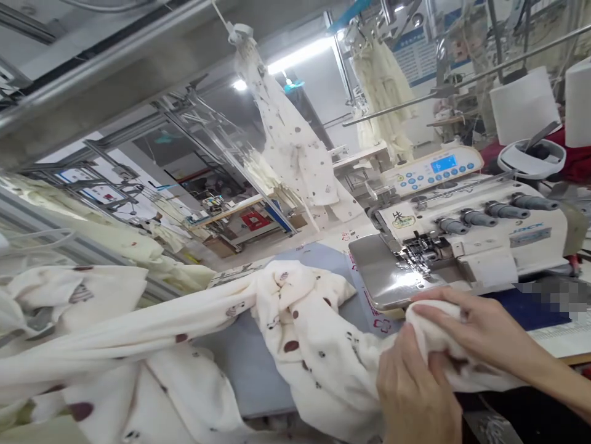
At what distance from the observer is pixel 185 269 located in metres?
0.869

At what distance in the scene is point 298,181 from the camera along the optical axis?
1.131m

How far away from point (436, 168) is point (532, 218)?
16.4 centimetres

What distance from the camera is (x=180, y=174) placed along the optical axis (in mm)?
8392

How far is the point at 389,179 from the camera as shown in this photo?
1.048ft

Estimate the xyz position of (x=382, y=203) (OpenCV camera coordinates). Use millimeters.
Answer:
(126, -35, 264)

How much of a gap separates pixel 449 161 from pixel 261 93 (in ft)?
3.156

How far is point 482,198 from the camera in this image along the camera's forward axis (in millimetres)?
243

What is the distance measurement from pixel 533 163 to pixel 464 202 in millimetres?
123

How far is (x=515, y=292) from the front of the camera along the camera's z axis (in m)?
0.280

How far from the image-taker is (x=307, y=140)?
0.951 meters

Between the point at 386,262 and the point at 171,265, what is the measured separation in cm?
80.6

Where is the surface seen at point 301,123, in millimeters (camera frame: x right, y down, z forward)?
(35, -615, 921)

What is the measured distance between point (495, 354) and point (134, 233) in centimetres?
97.7

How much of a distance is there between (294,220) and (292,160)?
1.724 m

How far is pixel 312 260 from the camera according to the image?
26.52 inches

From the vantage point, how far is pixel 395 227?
27.1 cm

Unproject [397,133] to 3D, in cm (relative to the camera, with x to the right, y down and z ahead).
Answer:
(73.8, -83.8, 131.1)
